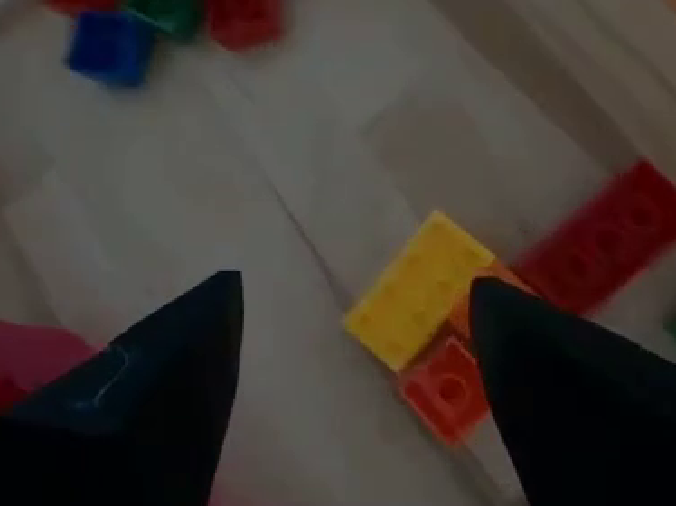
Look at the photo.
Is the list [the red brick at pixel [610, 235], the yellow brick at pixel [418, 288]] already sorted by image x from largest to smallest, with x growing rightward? yes
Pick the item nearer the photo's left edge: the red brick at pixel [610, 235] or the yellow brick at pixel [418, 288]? the yellow brick
